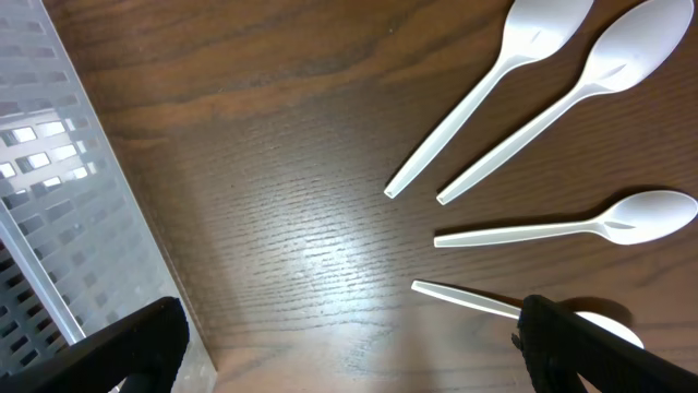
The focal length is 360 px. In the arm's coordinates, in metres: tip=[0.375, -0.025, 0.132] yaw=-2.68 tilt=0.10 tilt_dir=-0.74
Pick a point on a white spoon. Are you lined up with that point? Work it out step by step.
White spoon: pixel (640, 38)
Spot straight below the gripper: (355, 176)
Offset right in the picture: about 0.153 m
Offset up in the picture: about 0.083 m
Picture right, in the arm's axes = (cos(yaw), sin(yaw)) = (cos(-2.68), sin(-2.68)) = (-0.895, -0.445)
Picture up, in the arm's axes = (-sin(yaw), cos(yaw)) = (0.445, -0.895)
Move = offset right * picture right + offset up * picture up = 0.153 * (-0.895, -0.445) + 0.083 * (0.445, -0.895) = (-0.100, -0.142) m
Target = tip + move = (0.375, -0.025) + (-0.100, -0.142) = (0.275, -0.167) m
Length of the move = sqrt((-0.100)^2 + (-0.142)^2) = 0.174 m
Lined up (within 0.02 m)? 0.174 >= 0.02, so no
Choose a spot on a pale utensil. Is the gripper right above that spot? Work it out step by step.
Pale utensil: pixel (652, 213)
Spot straight below the gripper: (355, 176)
Offset right in the picture: about 0.191 m
Offset up in the picture: about -0.020 m
Picture right, in the arm's axes = (cos(yaw), sin(yaw)) = (cos(-2.68), sin(-2.68)) = (-0.895, -0.445)
Picture up, in the arm's axes = (-sin(yaw), cos(yaw)) = (0.445, -0.895)
Move = offset right * picture right + offset up * picture up = 0.191 * (-0.895, -0.445) + (-0.020) * (0.445, -0.895) = (-0.180, -0.067) m
Target = tip + move = (0.375, -0.025) + (-0.180, -0.067) = (0.195, -0.092) m
Length of the move = sqrt((-0.180)^2 + (-0.067)^2) = 0.192 m
Lined up (within 0.02 m)? 0.192 >= 0.02, so no
